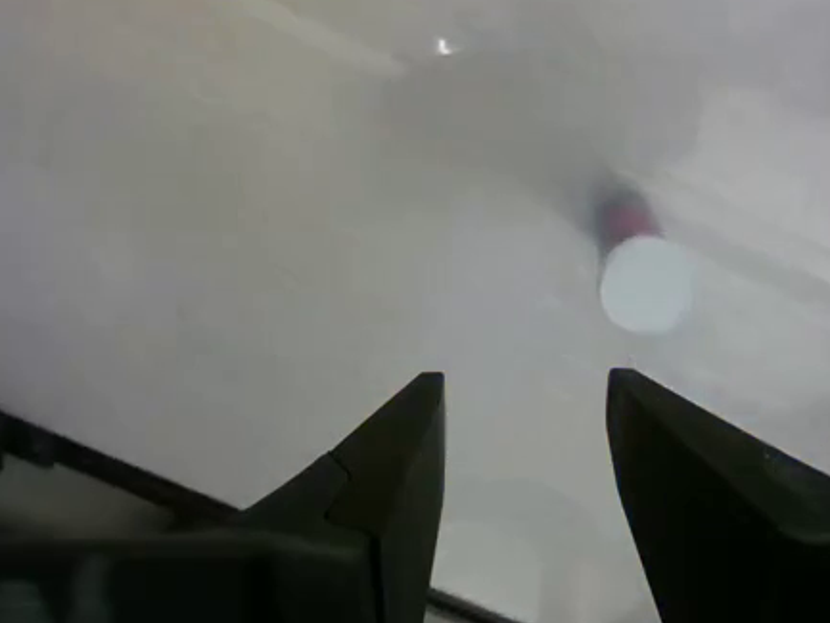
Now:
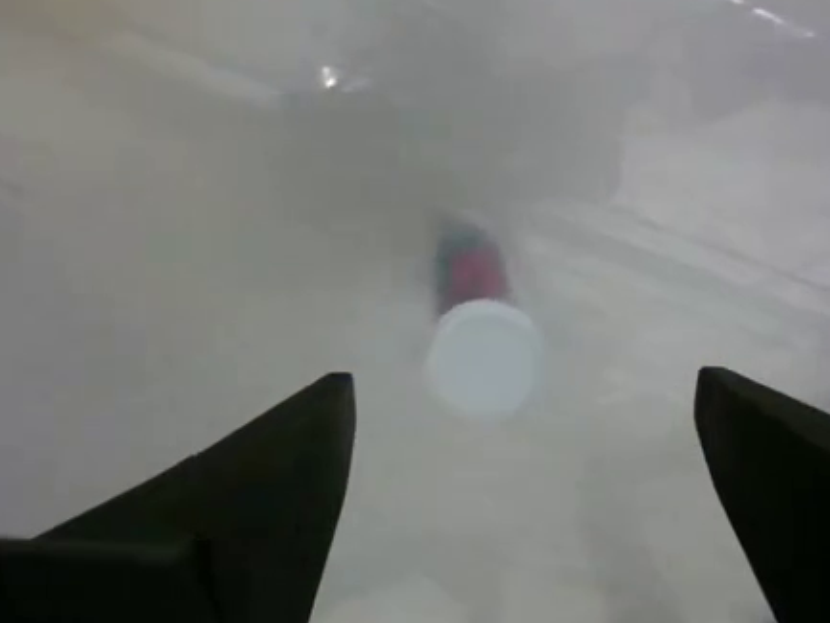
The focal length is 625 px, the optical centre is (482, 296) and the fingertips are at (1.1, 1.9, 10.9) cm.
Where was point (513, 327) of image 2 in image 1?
[676, 263]
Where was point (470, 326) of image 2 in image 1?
[642, 258]
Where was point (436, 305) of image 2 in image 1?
[598, 246]
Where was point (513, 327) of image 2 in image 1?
[676, 263]
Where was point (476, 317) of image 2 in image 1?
[647, 251]
